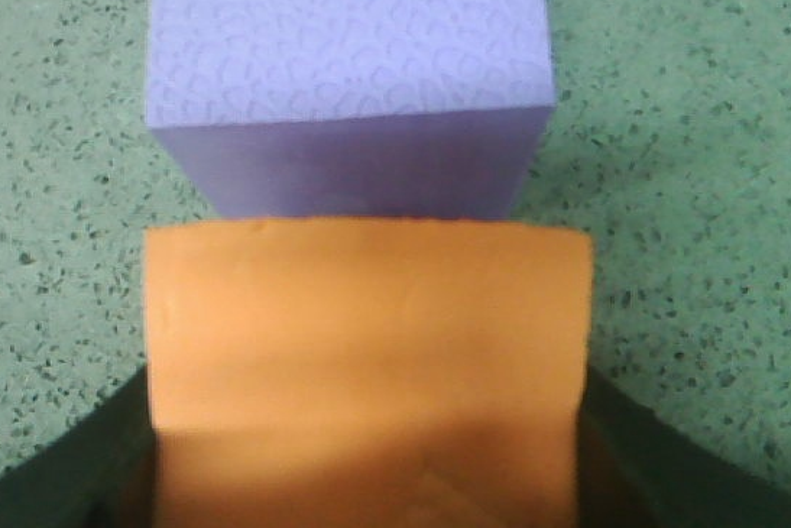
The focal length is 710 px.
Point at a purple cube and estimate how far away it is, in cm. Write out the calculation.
Position in the image: (349, 54)
Endpoints: (149, 60), (550, 60)
Size in pixels = 550 − 149 = 401 px
Real size ≈ 5.9 cm
Distance from the camera = focal length × real size ÷ size in pixels = 710 × 5.9 ÷ 401 = 10.4 cm
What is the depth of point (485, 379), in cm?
8.6
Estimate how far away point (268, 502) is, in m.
0.08
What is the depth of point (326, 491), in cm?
8.3
